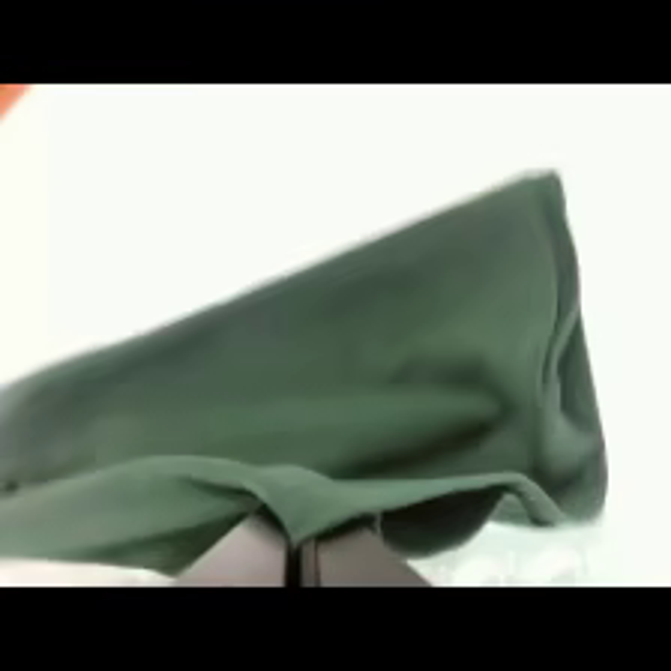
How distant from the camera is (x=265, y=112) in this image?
0.379 m

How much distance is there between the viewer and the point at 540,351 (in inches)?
11.13

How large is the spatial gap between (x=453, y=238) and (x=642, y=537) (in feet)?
0.475

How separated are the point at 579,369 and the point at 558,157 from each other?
0.288ft

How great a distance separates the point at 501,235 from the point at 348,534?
18.7 cm

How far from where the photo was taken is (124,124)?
1.489 feet

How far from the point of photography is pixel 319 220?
1.172ft

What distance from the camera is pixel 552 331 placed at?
0.923 feet

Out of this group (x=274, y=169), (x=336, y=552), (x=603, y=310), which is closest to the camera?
(x=336, y=552)

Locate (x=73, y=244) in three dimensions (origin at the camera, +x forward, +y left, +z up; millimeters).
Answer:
(489, 155, 93)

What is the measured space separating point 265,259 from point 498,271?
0.135 metres

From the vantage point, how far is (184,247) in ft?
1.377

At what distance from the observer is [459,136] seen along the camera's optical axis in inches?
12.14

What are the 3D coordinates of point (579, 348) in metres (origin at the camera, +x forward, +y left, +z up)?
(0.277, -0.116, 0.010)

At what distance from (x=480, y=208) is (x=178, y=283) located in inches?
7.71

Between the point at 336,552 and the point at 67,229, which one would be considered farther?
the point at 67,229

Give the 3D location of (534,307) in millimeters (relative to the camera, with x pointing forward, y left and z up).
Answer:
(285, -101, 28)

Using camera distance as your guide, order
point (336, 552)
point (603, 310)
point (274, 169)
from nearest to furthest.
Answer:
point (336, 552), point (603, 310), point (274, 169)

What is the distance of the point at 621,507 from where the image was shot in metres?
0.267

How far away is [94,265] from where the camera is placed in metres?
0.476

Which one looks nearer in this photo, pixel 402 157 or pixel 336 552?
pixel 336 552

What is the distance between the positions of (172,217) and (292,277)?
0.118 meters

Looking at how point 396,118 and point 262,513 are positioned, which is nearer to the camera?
point 262,513
